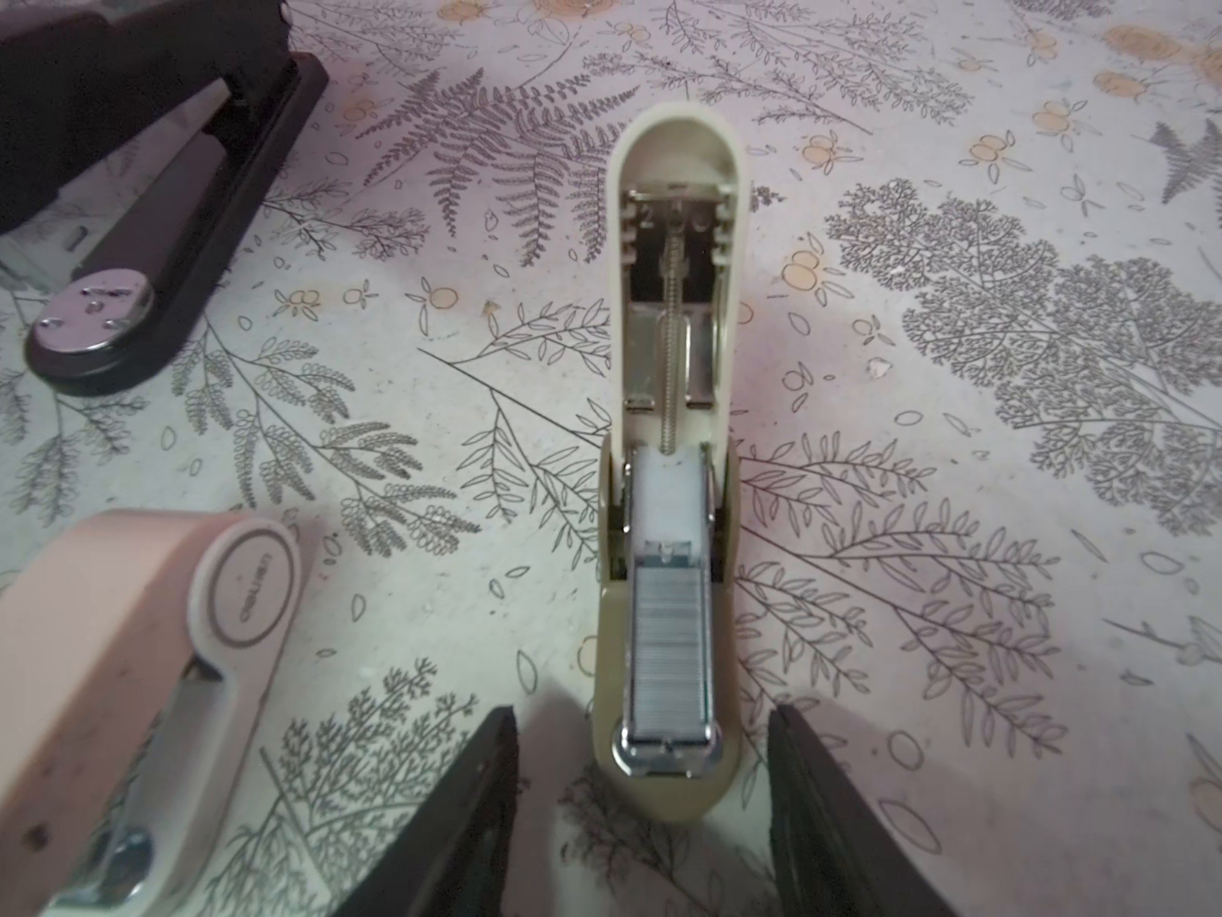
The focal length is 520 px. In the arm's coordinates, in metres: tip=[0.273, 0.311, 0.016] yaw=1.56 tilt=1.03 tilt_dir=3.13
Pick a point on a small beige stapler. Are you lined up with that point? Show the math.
Small beige stapler: at (665, 704)
Spot straight below the gripper: (638, 738)
Offset right in the picture ≈ 0.005 m
Offset up in the picture ≈ 0.004 m
Picture right, in the arm's axes = (cos(yaw), sin(yaw)) = (cos(1.56), sin(1.56)) = (0.011, 1.000)
Picture up, in the arm's axes = (-sin(yaw), cos(yaw)) = (-1.000, 0.011)
Move = offset right × picture right + offset up × picture up = 0.005 × (0.011, 1.000) + 0.004 × (-1.000, 0.011) = (-0.004, 0.005) m
New position = tip + move = (0.273, 0.311) + (-0.004, 0.005) = (0.269, 0.316) m
Length of the move = √((-0.004)² + 0.005²) = 0.006 m
Lined up (within 0.02 m)? 0.006 < 0.02, so yes
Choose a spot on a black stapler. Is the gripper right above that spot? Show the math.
Black stapler: at (39, 84)
Spot straight below the gripper: (638, 738)
Offset right in the picture ≈ -0.134 m
Offset up in the picture ≈ 0.119 m
Picture right, in the arm's axes = (cos(yaw), sin(yaw)) = (cos(1.56), sin(1.56)) = (0.011, 1.000)
Picture up, in the arm's axes = (-sin(yaw), cos(yaw)) = (-1.000, 0.011)
Move = offset right × picture right + offset up × picture up = -0.134 × (0.011, 1.000) + 0.119 × (-1.000, 0.011) = (-0.120, -0.133) m
New position = tip + move = (0.273, 0.311) + (-0.120, -0.133) = (0.153, 0.178) m
Length of the move = √((-0.120)² + (-0.133)²) = 0.179 m
Lined up (within 0.02 m)? 0.179 ≥ 0.02, so no
